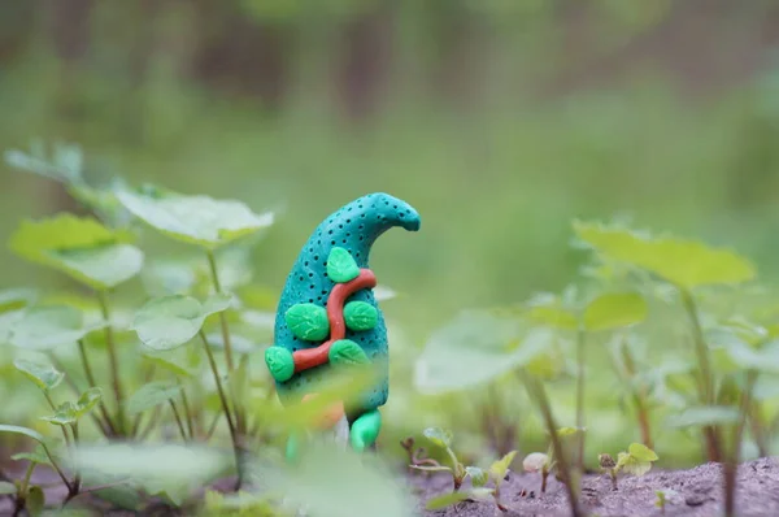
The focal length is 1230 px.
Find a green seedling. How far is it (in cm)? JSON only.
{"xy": [629, 461], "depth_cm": 28.7}
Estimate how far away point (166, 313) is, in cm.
29.4
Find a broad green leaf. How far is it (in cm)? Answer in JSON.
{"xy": [669, 256], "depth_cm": 26.8}
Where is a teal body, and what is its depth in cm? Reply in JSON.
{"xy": [318, 286], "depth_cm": 29.5}
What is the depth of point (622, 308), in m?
0.291
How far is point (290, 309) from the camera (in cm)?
29.2
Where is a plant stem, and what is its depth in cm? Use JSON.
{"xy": [703, 373], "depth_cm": 31.8}
